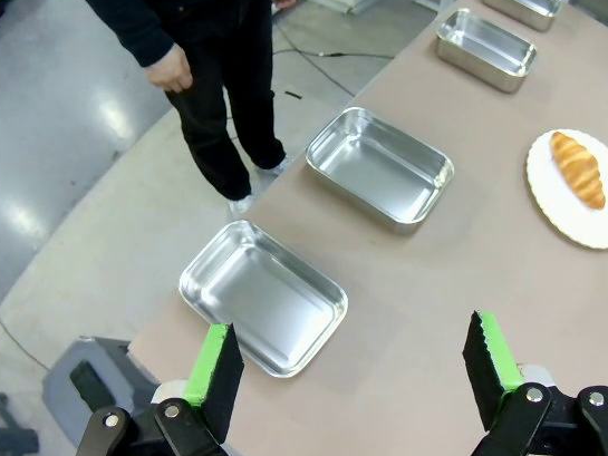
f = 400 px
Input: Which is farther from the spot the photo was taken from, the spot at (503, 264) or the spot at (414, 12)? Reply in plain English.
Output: My answer is the spot at (414, 12).
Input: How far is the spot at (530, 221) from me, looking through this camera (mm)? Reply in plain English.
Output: I'd estimate 539 mm.
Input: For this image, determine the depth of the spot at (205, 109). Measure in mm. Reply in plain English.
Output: Depth: 1062 mm.
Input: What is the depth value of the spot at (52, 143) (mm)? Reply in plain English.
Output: Estimated at 1871 mm.
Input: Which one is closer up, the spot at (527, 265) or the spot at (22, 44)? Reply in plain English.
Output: The spot at (527, 265) is closest.
